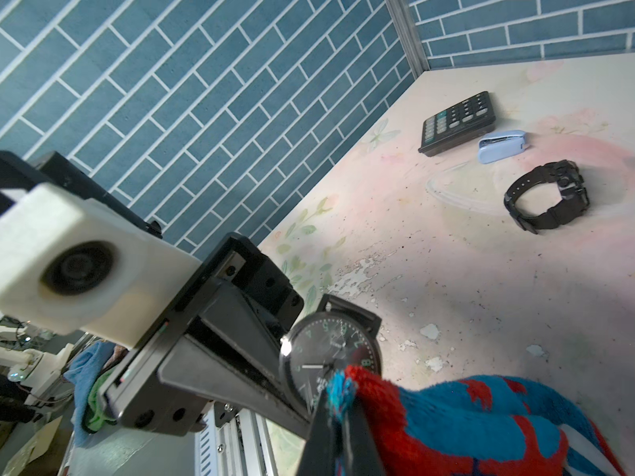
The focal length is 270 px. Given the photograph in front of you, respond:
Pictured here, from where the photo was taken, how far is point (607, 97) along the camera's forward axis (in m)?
0.346

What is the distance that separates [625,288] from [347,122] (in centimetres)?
64.4

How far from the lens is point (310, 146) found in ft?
2.384

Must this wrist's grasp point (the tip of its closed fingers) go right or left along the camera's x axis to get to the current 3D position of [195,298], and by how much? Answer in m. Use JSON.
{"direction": "left", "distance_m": 0.066}

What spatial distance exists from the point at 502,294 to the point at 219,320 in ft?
0.977

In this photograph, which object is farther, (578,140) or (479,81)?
(479,81)

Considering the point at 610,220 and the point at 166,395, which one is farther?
the point at 610,220

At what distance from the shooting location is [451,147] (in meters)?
0.465

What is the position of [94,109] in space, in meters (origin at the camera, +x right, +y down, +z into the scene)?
(-0.419, -0.226, 0.540)

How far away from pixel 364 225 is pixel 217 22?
1.570 ft

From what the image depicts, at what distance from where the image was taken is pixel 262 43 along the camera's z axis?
60.2 centimetres

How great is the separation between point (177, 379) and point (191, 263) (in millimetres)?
54

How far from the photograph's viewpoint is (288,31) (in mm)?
611

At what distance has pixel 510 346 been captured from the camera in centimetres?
25.2

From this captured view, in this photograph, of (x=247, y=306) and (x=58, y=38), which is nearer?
(x=247, y=306)

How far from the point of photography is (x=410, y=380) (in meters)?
0.290

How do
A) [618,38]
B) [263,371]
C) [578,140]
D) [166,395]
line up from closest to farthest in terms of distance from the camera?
[263,371] → [166,395] → [578,140] → [618,38]

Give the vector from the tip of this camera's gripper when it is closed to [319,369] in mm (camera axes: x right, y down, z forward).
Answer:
(-5, -6, 8)

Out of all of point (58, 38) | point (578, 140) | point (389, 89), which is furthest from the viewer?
point (389, 89)

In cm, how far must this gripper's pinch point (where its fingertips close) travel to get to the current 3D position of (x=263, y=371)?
3.3

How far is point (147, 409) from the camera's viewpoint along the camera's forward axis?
128 millimetres

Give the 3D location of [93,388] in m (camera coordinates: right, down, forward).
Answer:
(-0.515, 0.325, 0.638)

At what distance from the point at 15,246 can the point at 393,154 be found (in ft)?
1.901

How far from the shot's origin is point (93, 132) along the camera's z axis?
1.808 ft

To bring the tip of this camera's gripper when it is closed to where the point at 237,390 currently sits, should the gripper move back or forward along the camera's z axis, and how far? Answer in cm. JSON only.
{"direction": "forward", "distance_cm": 2.3}

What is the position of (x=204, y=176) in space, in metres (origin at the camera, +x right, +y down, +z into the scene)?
(-0.263, -0.134, 0.655)

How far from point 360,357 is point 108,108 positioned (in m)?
0.669
